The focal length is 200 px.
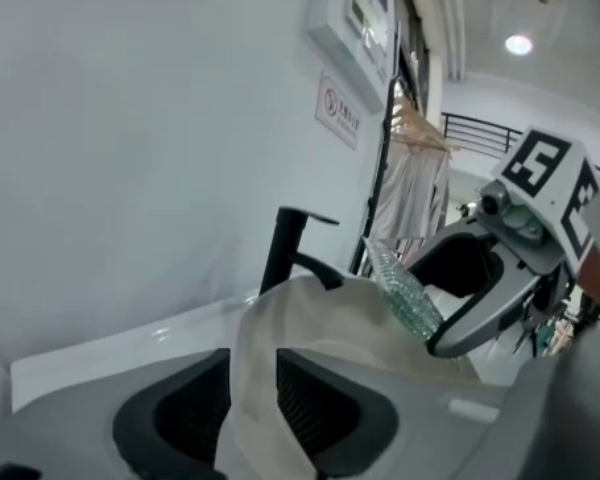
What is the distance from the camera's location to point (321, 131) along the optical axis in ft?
1.453

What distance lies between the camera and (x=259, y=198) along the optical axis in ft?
1.122

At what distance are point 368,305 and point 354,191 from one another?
0.434 m

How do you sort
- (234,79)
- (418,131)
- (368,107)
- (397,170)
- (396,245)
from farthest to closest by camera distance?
(396,245) > (397,170) > (418,131) > (368,107) > (234,79)

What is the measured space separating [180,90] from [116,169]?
0.126 meters

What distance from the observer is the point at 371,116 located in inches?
25.10

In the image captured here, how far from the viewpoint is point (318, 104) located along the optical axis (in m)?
0.410

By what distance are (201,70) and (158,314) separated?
1.152 ft

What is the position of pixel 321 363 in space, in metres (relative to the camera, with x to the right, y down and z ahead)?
(0.013, 0.060, 0.090)

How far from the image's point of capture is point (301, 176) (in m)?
0.423

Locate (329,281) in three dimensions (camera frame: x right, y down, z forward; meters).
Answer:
(0.035, 0.049, 0.237)

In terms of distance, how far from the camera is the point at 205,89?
0.211 m

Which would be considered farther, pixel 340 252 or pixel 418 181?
pixel 418 181

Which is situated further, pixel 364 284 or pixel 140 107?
pixel 364 284

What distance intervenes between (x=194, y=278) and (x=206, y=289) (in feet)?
0.110

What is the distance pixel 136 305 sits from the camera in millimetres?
202

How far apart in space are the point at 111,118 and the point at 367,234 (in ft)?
2.622

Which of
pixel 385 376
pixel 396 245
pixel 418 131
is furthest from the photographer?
pixel 396 245

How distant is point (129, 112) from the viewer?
145 mm

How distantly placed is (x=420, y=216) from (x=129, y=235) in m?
1.125

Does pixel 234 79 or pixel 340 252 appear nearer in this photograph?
pixel 234 79

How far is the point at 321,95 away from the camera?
40.8 centimetres

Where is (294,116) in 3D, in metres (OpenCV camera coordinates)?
(-0.002, -0.241, 0.364)
